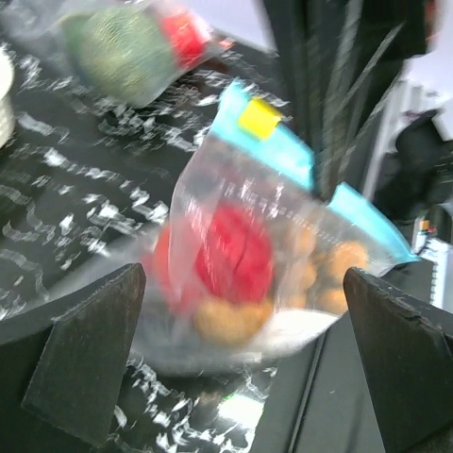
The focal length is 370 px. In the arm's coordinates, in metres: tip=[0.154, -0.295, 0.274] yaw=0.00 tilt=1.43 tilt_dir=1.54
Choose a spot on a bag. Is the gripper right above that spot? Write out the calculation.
Bag: at (126, 49)
Going straight down, the gripper lands at: (200, 387)
Offset right in the picture ≈ -0.125 m
Offset up in the picture ≈ 0.360 m
Picture right, in the arm's axes = (cos(yaw), sin(yaw)) = (cos(0.00), sin(0.00)) = (1.000, 0.000)
Picture up, in the arm's axes = (-sin(yaw), cos(yaw)) = (0.000, 1.000)
Move = offset right · picture right + offset up · picture up = -0.125 · (1.000, 0.000) + 0.360 · (0.000, 1.000) = (-0.125, 0.360) m
Target = tip + move = (0.154, -0.295) + (-0.125, 0.360) = (0.029, 0.065) m
Distance to move = √((-0.125)² + 0.360²) = 0.381 m
Lined up (within 0.02 m)? 0.381 ≥ 0.02, so no
